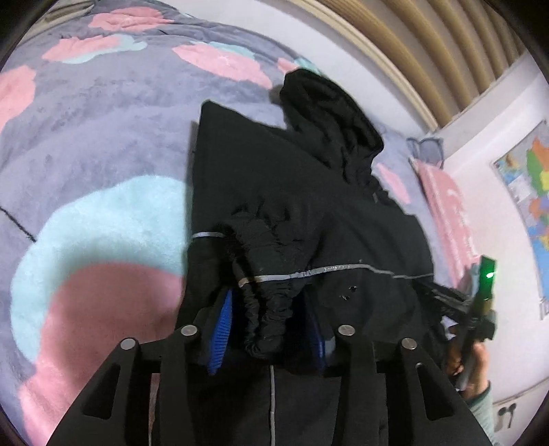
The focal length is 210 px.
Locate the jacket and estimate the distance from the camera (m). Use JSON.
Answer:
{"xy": [309, 213], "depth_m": 0.169}

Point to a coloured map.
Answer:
(528, 192)

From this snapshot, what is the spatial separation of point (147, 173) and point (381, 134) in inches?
34.48

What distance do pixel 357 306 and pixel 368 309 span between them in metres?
0.017

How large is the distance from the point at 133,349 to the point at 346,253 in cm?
16.7

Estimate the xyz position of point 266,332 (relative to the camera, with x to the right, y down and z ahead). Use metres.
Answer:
(-0.002, 0.051, 0.103)

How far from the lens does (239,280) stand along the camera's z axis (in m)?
0.112

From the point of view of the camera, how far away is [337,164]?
0.982ft

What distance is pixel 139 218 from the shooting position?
0.417ft

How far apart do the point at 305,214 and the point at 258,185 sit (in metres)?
0.045

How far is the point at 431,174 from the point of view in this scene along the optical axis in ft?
2.366

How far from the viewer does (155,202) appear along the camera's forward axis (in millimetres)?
140

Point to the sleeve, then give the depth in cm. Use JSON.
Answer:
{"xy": [268, 319], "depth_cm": 10.4}

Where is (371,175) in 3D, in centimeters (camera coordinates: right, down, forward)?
(19.6, -11.4, 36.8)

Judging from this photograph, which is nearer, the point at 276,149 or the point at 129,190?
the point at 129,190

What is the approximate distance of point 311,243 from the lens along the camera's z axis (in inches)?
6.44

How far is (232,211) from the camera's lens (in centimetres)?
15.1

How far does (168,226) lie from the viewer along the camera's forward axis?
138 mm

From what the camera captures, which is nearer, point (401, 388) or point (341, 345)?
point (401, 388)

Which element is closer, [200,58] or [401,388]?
[401,388]
